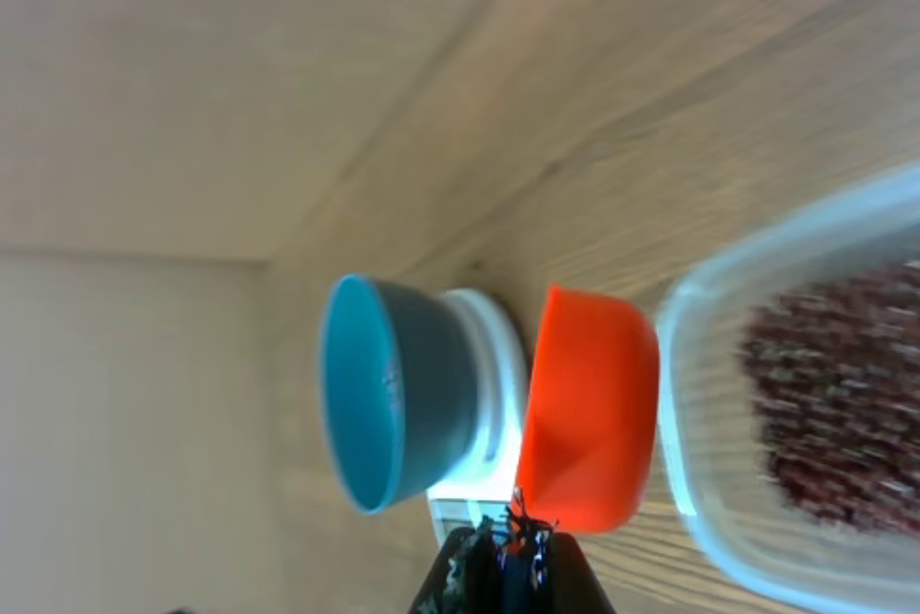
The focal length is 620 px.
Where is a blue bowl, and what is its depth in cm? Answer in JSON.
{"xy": [396, 370], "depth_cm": 36.5}
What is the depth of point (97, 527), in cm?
95.9
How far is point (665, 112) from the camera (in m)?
0.321
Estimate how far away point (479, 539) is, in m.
0.082
